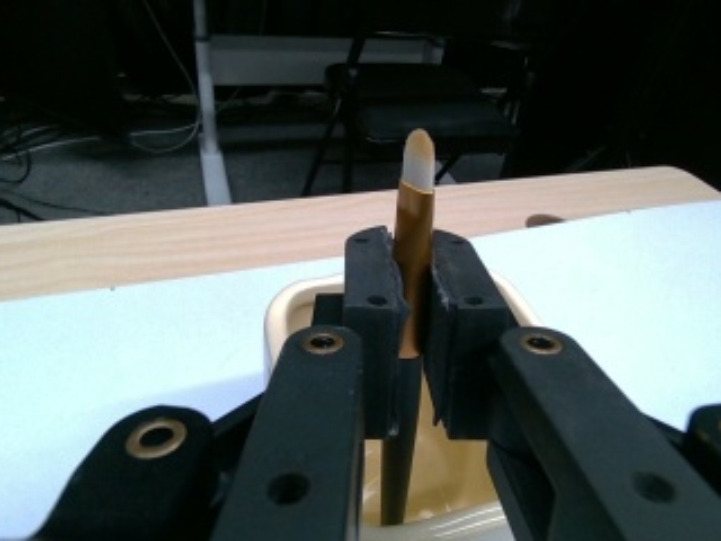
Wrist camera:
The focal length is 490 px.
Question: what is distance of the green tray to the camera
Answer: No green tray visible

